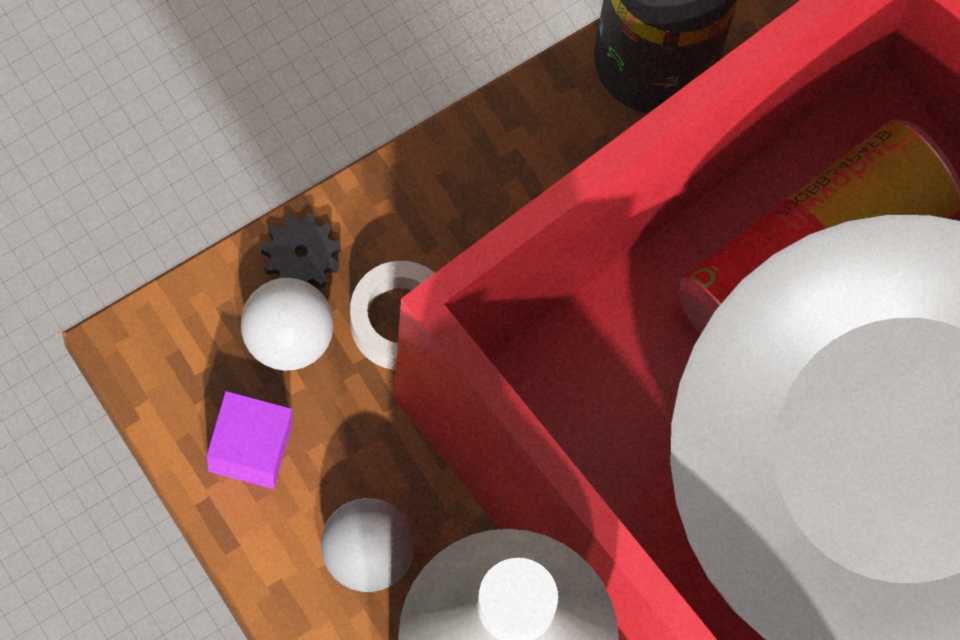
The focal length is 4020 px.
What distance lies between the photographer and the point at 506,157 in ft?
6.250

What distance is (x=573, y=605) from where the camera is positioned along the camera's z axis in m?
1.573

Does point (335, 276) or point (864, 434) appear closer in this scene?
point (864, 434)

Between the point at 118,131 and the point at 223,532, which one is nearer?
the point at 223,532

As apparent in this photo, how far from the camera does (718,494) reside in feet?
5.689

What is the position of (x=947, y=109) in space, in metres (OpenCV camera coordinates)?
(0.220, -0.099, 1.889)

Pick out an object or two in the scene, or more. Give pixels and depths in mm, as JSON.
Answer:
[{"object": "cube", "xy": [249, 440], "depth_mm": 1831}, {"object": "gear", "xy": [305, 241], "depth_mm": 1882}]

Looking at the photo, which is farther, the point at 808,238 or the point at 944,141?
the point at 944,141

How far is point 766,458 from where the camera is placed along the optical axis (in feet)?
5.705

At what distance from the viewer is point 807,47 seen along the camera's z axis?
1.777 m

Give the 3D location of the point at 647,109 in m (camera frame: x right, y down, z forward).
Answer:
(0.080, -0.100, 1.908)

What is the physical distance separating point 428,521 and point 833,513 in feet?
0.706

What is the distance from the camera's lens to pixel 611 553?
1.681 meters

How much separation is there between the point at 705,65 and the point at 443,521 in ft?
0.800

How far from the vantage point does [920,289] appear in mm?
1726

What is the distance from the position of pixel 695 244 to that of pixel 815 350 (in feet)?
0.555

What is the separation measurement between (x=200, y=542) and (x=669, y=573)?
0.216 m

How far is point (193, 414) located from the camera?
186.5cm
